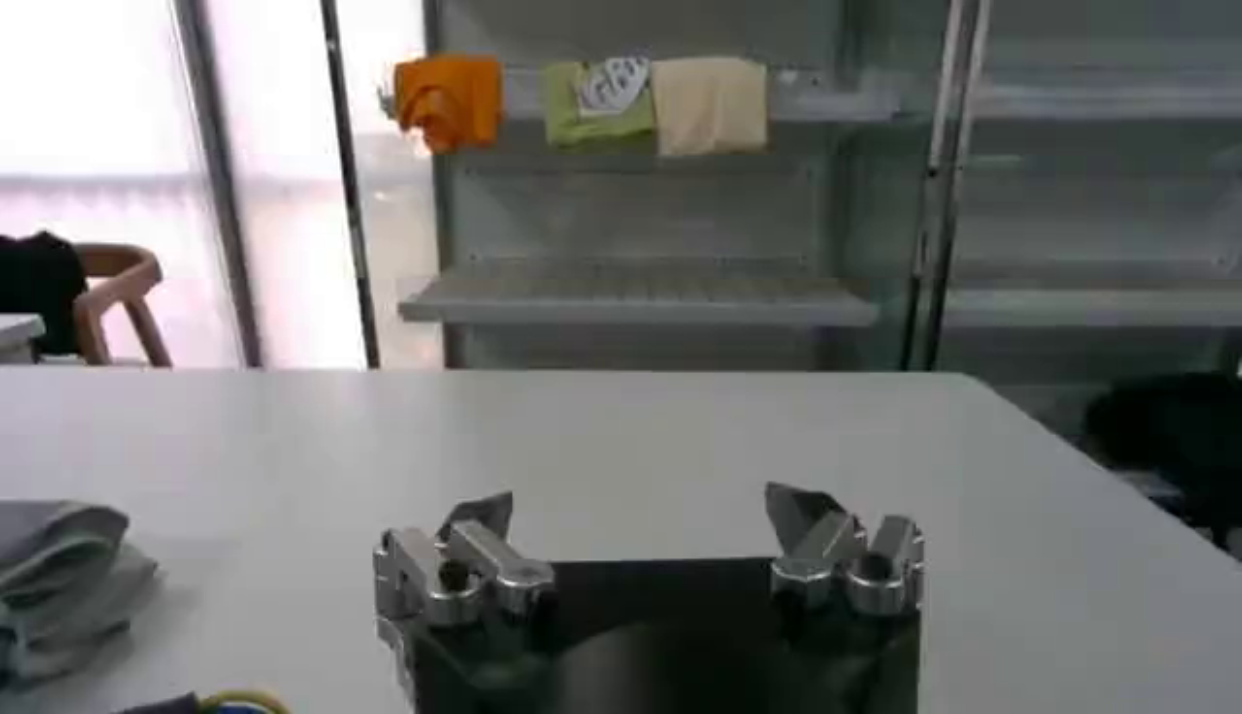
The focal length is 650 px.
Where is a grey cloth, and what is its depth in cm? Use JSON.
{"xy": [74, 577], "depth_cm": 31.1}
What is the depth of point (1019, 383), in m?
1.573
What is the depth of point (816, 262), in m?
1.522
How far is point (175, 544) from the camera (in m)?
0.390
